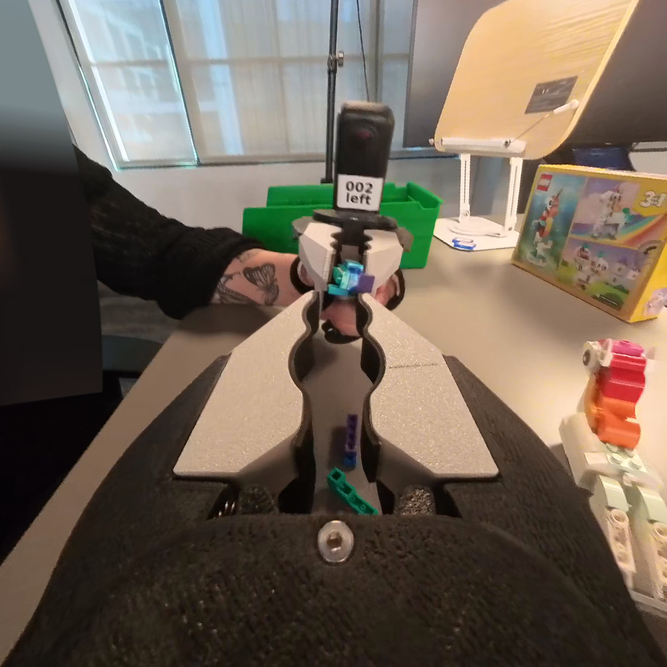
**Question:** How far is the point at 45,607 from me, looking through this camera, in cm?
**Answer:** 4.9 centimetres.

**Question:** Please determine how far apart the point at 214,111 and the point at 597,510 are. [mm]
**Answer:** 3205 millimetres.

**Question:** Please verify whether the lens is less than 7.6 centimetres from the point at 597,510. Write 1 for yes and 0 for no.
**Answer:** 0

